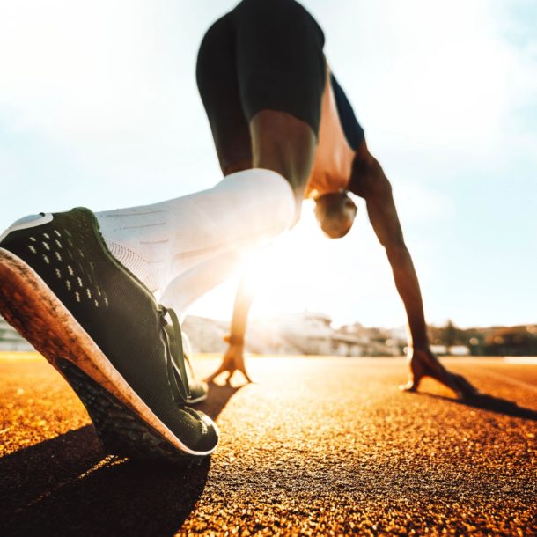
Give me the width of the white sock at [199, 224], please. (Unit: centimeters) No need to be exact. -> 11
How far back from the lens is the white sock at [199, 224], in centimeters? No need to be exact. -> 64
